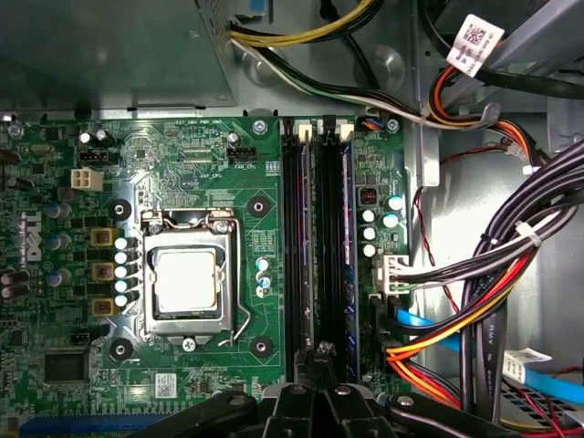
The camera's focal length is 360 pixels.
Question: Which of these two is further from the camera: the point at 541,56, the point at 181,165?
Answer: That's the point at 181,165.

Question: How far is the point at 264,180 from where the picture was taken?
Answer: It's about 196 mm away.

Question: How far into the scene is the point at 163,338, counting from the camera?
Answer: The depth is 193 mm.

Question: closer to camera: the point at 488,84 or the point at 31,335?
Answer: The point at 488,84 is nearer the lens.

